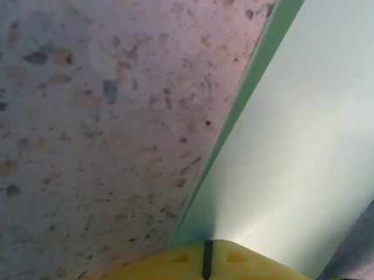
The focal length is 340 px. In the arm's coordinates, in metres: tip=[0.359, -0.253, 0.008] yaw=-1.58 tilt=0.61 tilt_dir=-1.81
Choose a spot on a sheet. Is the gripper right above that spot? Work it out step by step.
Sheet: at (341, 117)
Where the gripper would land: (203, 252)
Offset right in the image ≈ 0.047 m
Offset up in the image ≈ 0.029 m
Image right, in the arm's axes = (cos(yaw), sin(yaw)) = (cos(-1.58), sin(-1.58)) = (-0.009, -1.000)
Image up, in the arm's axes = (-sin(yaw), cos(yaw)) = (1.000, -0.009)
Move = offset right × image right + offset up × image up = 0.047 × (-0.009, -1.000) + 0.029 × (1.000, -0.009) = (0.029, -0.047) m
Target = tip + move = (0.359, -0.253) + (0.029, -0.047) = (0.388, -0.300) m
Length of the move = √(0.029² + (-0.047)²) = 0.055 m
Lined up (within 0.02 m)? 0.055 ≥ 0.02, so no
